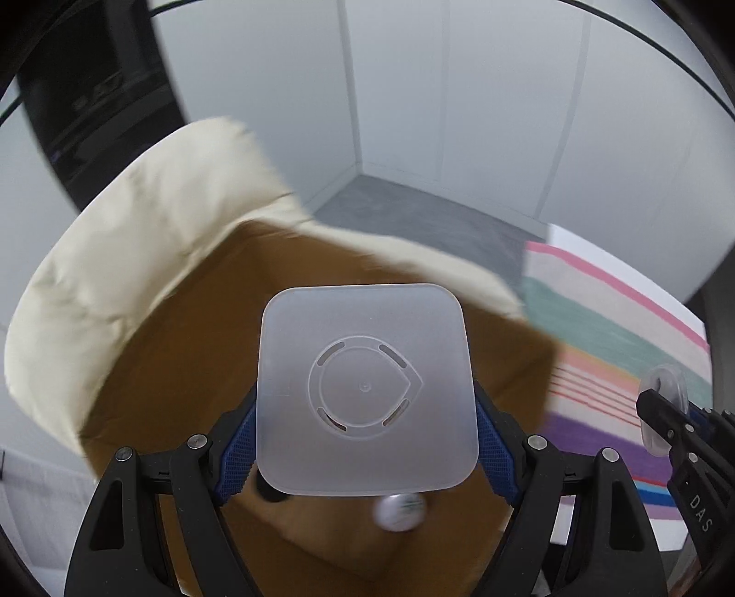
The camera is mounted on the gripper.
(1) Going by depth from the camera, is the cream cloth at (138, 257) the nearer one relative to the frosted square container at (365, 391)? Yes or no?
Solution: no
(2) which is nearer, the open cardboard box at (184, 368) or the spot at pixel (493, 330)
Solution: the spot at pixel (493, 330)
(3) Give the depth of the spot at pixel (169, 250) relative to the camera. A rough figure will do.
Solution: 312 millimeters
(4) Which would the camera see as farther away: the spot at pixel (369, 214) or the spot at pixel (166, 272)?
Solution: the spot at pixel (369, 214)
